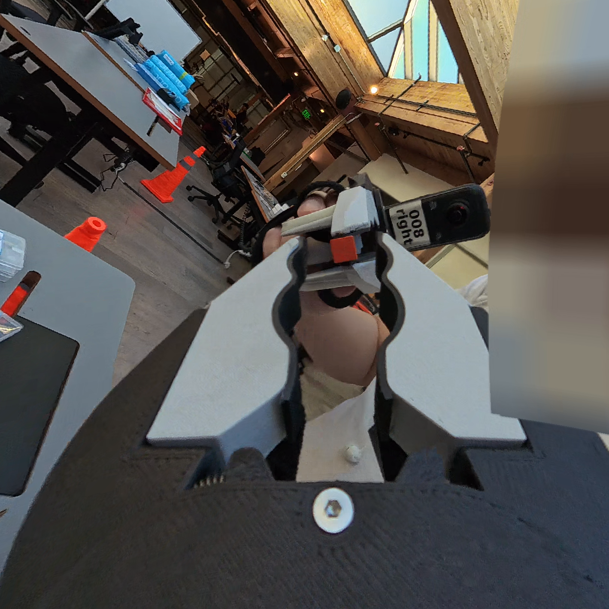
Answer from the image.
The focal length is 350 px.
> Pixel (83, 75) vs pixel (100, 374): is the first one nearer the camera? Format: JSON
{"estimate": false}
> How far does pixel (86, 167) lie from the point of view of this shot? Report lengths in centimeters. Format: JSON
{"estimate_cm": 292}
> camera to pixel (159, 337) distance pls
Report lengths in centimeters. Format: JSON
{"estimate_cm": 216}
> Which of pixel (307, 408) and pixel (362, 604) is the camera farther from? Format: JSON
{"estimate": "pixel (307, 408)"}
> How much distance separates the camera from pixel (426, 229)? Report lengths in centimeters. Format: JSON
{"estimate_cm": 28}
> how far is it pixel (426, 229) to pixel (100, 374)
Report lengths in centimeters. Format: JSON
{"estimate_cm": 57}
